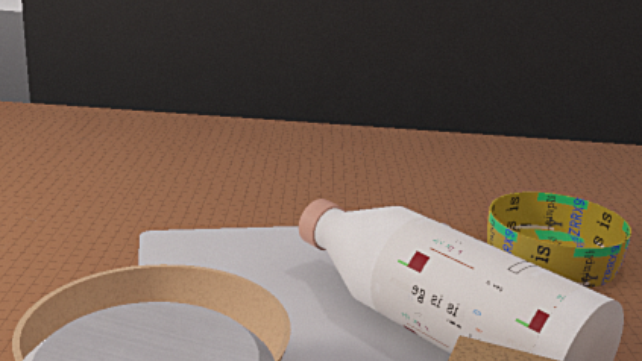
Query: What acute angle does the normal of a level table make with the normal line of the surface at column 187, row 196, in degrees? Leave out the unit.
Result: 0
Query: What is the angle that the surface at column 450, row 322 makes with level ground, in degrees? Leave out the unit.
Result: 87
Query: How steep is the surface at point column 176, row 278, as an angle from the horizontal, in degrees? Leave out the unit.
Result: 70
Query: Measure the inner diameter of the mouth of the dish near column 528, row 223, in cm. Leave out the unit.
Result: 9.3
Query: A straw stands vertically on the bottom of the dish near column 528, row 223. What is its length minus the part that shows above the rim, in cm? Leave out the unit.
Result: 2.8
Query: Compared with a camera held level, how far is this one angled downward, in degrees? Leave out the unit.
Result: 21
